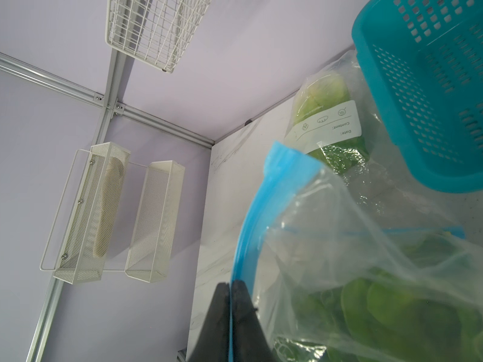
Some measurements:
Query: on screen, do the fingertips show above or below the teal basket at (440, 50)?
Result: below
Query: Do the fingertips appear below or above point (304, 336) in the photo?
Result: above
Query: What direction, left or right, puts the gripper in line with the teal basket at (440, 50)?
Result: right
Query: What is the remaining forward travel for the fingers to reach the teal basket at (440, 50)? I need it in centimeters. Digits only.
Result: 26.9
